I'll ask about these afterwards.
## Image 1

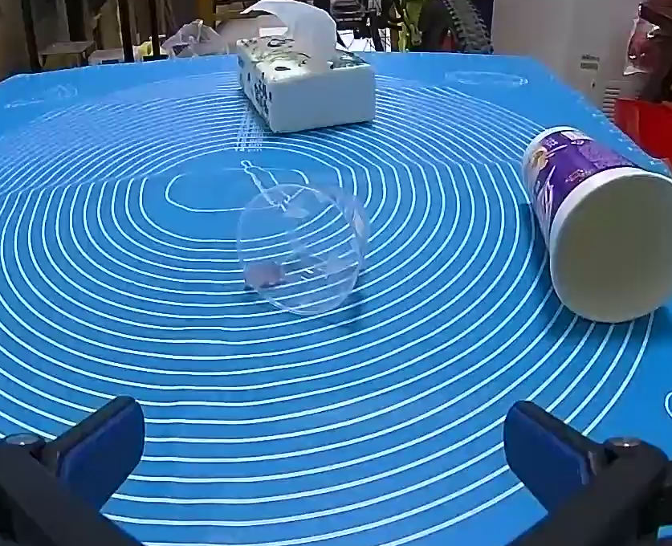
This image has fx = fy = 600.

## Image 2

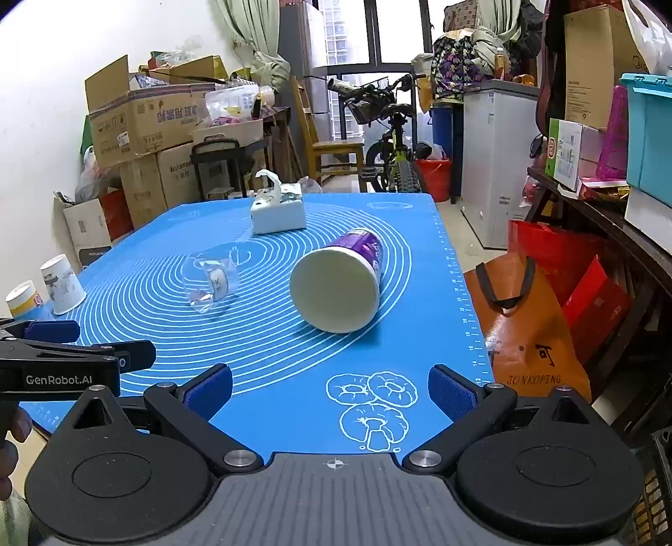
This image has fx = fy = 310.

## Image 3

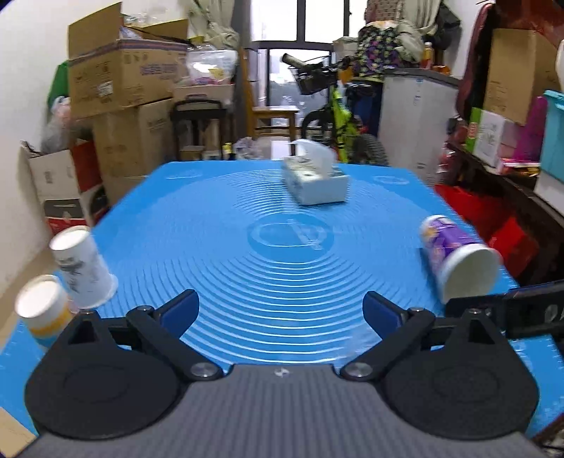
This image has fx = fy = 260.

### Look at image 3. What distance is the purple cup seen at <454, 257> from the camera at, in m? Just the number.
0.229

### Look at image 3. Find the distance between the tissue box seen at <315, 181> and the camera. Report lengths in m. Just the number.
0.431

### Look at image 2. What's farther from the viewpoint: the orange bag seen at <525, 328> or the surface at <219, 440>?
orange bag seen at <525, 328>

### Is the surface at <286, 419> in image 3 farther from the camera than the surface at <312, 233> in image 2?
no

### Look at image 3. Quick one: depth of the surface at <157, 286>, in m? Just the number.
0.279

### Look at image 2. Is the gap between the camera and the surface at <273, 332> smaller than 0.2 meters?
no

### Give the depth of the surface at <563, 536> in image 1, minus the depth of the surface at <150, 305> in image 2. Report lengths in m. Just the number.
-0.292

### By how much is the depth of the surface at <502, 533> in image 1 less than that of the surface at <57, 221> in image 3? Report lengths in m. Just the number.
0.671

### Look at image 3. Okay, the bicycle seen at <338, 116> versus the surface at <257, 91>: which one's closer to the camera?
bicycle seen at <338, 116>

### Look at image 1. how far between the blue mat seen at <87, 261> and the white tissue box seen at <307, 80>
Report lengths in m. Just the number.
0.225

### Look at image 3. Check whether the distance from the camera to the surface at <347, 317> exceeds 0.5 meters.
no

